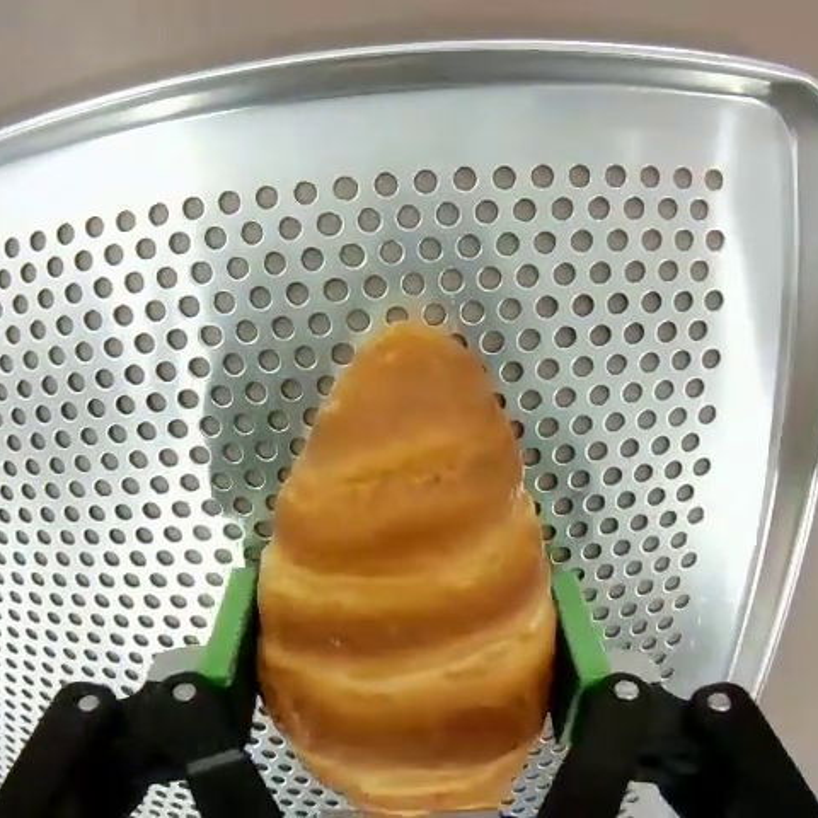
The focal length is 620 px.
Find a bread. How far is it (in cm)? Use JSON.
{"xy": [408, 609], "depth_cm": 10.2}
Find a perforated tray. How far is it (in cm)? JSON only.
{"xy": [116, 297], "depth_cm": 12.8}
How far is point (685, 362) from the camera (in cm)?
13.5
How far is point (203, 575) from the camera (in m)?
0.153
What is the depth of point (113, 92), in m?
0.113
